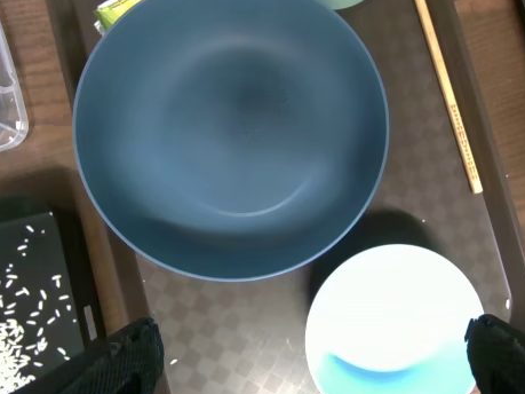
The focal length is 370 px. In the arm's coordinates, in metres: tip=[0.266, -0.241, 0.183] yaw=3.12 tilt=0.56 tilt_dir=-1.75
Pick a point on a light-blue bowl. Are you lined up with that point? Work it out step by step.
Light-blue bowl: pixel (396, 313)
Where the gripper would land: (285, 272)
Offset right in the picture ≈ 0.084 m
Offset up in the picture ≈ -0.029 m
Picture right, in the arm's axes = (cos(yaw), sin(yaw)) = (cos(3.12), sin(3.12)) = (-1.000, 0.022)
Picture up, in the arm's axes = (-sin(yaw), cos(yaw)) = (-0.022, -1.000)
Move = offset right × picture right + offset up × picture up = 0.084 × (-1.000, 0.022) + (-0.029) × (-0.022, -1.000) = (-0.083, 0.031) m
Goal = tip + move = (0.266, -0.241) + (-0.083, 0.031) = (0.183, -0.210) m
Distance to move = √((-0.083)² + 0.031²) = 0.089 m
Lined up (within 0.02 m)? 0.089 ≥ 0.02, so no
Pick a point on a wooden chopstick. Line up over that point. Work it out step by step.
Wooden chopstick: pixel (447, 102)
Where the gripper would land: (285, 272)
Offset right in the picture ≈ 0.125 m
Offset up in the picture ≈ 0.136 m
Picture right, in the arm's axes = (cos(yaw), sin(yaw)) = (cos(3.12), sin(3.12)) = (-1.000, 0.022)
Picture up, in the arm's axes = (-sin(yaw), cos(yaw)) = (-0.022, -1.000)
Move = offset right × picture right + offset up × picture up = 0.125 × (-1.000, 0.022) + 0.136 × (-0.022, -1.000) = (-0.128, -0.133) m
Goal = tip + move = (0.266, -0.241) + (-0.128, -0.133) = (0.138, -0.374) m
Distance to move = √((-0.128)² + (-0.133)²) = 0.185 m
Lined up before moving (within 0.02 m)? 0.185 ≥ 0.02, so no
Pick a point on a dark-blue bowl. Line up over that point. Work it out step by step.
Dark-blue bowl: pixel (231, 135)
Where the gripper would land: (285, 272)
Offset right in the picture ≈ -0.044 m
Offset up in the picture ≈ 0.103 m
Picture right, in the arm's axes = (cos(yaw), sin(yaw)) = (cos(3.12), sin(3.12)) = (-1.000, 0.022)
Picture up, in the arm's axes = (-sin(yaw), cos(yaw)) = (-0.022, -1.000)
Move = offset right × picture right + offset up × picture up = -0.044 × (-1.000, 0.022) + 0.103 × (-0.022, -1.000) = (0.042, -0.104) m
Goal = tip + move = (0.266, -0.241) + (0.042, -0.104) = (0.308, -0.345) m
Distance to move = √(0.042² + (-0.104)²) = 0.112 m
Lined up before moving (within 0.02 m)? 0.112 ≥ 0.02, so no
